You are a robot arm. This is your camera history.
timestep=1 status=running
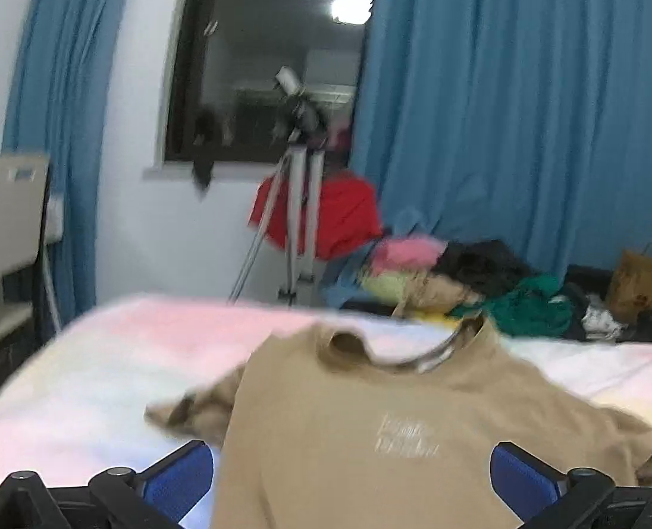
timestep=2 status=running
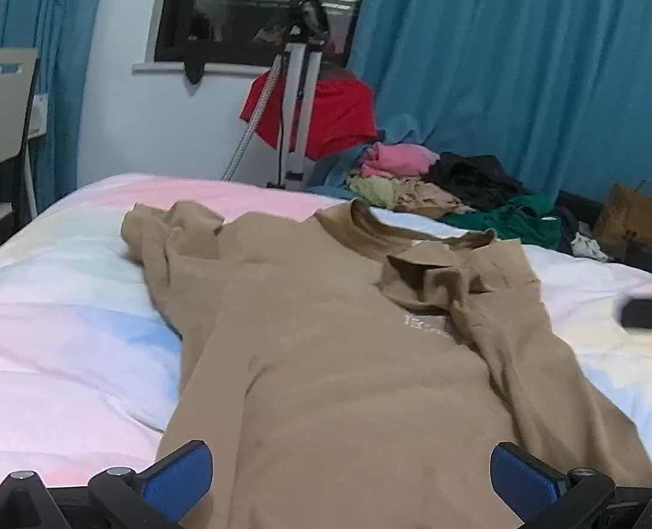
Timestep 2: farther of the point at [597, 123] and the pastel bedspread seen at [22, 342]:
the point at [597, 123]
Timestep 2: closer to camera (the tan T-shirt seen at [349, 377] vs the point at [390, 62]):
the tan T-shirt seen at [349, 377]
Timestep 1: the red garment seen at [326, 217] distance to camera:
4 ft
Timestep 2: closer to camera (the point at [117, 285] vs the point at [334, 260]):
the point at [117, 285]
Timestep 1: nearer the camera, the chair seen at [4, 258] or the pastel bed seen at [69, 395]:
the pastel bed
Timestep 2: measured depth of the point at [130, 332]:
1 ft
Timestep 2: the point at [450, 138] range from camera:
5 ft
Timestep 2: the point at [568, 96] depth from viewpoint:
5 ft
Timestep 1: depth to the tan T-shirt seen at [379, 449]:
1 ft
